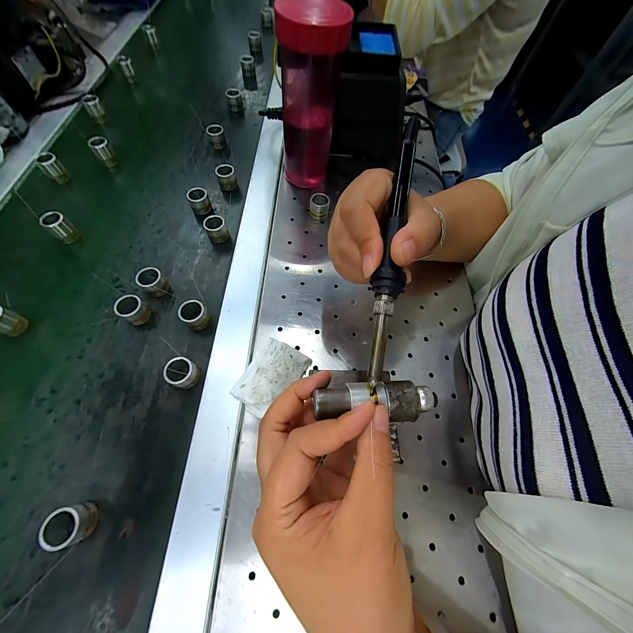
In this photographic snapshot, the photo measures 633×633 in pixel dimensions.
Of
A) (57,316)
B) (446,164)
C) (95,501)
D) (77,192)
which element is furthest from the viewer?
(446,164)

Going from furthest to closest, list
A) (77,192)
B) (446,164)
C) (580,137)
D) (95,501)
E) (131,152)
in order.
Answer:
(446,164) → (131,152) → (77,192) → (95,501) → (580,137)

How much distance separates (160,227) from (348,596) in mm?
389

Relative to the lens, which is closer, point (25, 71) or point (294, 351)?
point (294, 351)

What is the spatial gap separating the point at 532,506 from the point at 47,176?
585 millimetres

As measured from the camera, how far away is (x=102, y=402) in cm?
25.0

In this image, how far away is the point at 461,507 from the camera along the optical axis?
229 mm

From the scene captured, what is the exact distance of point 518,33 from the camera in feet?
2.05

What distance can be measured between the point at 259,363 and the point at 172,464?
0.367 feet

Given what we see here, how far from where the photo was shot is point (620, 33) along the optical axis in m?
1.23

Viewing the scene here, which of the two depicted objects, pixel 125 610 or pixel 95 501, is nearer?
pixel 125 610

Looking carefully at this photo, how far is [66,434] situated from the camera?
239 millimetres

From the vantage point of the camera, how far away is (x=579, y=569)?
12.1 cm

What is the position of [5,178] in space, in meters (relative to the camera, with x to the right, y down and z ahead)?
(-0.430, -0.191, 0.376)

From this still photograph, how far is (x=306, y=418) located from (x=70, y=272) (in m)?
0.32

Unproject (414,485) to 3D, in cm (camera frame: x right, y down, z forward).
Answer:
(8.5, 14.6, 23.5)

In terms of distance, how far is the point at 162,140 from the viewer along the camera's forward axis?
43.0 centimetres

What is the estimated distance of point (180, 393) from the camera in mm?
256

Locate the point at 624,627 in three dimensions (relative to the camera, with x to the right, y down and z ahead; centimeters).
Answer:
(11.6, 11.7, 10.2)

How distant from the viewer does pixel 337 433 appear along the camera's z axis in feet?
0.47

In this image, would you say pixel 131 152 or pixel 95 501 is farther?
pixel 131 152

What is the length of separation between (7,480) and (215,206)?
33.4 cm

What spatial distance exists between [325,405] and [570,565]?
0.13 m
